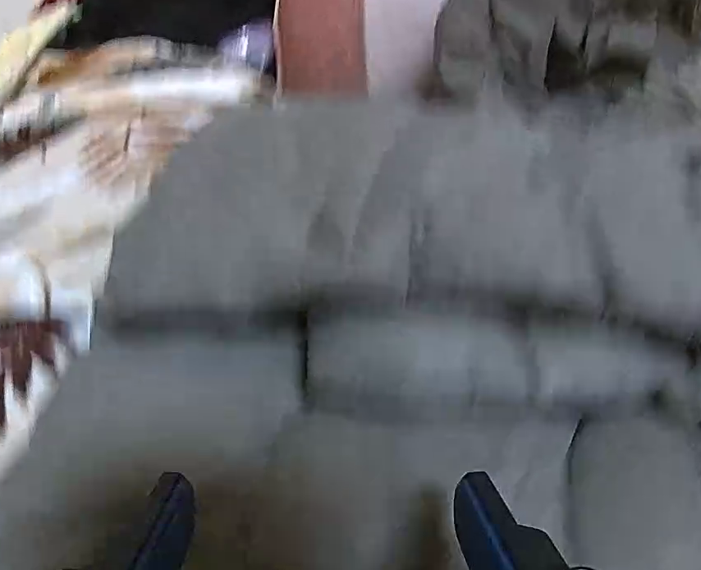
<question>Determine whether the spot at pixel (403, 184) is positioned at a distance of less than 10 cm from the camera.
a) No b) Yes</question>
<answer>a</answer>
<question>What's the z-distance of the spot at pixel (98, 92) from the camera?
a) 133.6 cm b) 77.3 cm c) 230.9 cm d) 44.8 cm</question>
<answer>d</answer>
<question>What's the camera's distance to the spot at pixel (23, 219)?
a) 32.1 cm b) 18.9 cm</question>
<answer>a</answer>
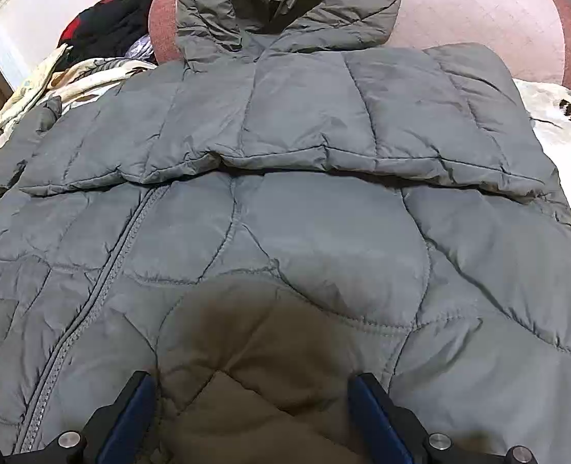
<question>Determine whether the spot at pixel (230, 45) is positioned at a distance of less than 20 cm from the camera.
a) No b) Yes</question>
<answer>a</answer>
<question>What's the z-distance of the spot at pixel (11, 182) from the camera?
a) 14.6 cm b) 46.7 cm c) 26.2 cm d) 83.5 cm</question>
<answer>c</answer>
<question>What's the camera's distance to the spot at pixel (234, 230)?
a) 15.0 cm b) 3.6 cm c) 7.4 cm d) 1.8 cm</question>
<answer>a</answer>
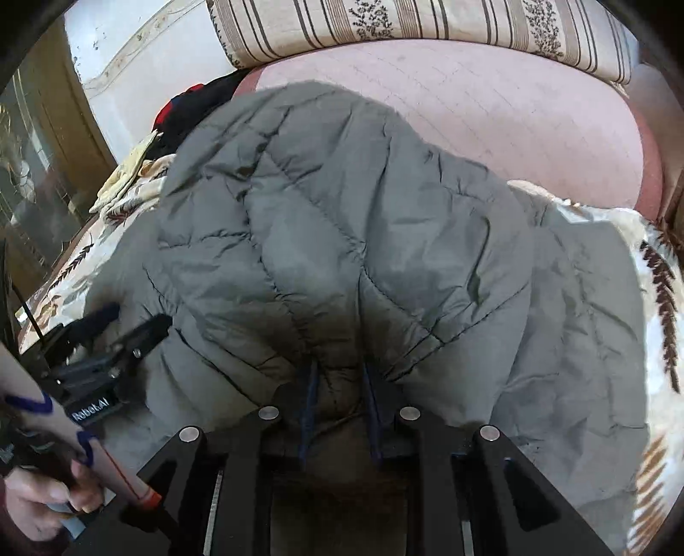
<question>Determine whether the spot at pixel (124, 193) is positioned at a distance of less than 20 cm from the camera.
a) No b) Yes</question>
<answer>a</answer>
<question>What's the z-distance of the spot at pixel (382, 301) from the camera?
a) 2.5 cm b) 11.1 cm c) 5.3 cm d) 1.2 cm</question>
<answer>b</answer>
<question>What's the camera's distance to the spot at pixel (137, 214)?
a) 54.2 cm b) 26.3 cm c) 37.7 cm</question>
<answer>c</answer>
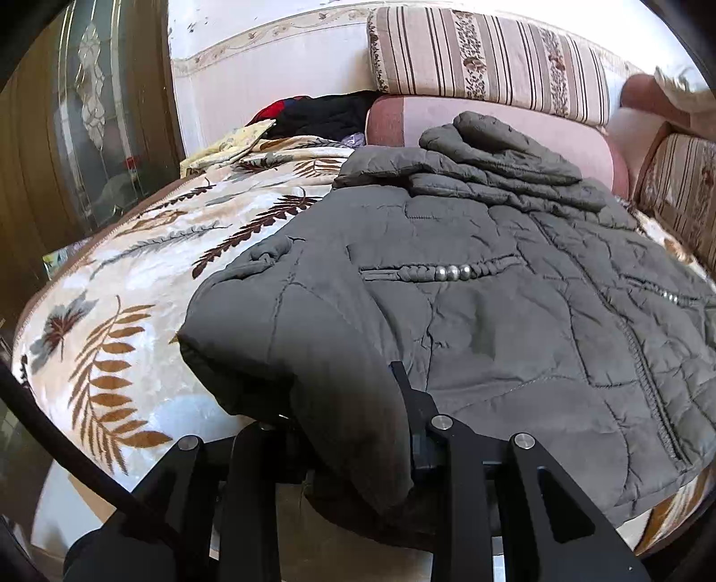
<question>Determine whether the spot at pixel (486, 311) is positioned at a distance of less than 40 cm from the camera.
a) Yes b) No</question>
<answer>a</answer>
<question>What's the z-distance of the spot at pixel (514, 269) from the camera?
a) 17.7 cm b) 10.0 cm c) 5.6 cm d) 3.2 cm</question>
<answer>a</answer>
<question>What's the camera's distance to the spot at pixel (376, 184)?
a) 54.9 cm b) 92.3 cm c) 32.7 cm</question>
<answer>c</answer>
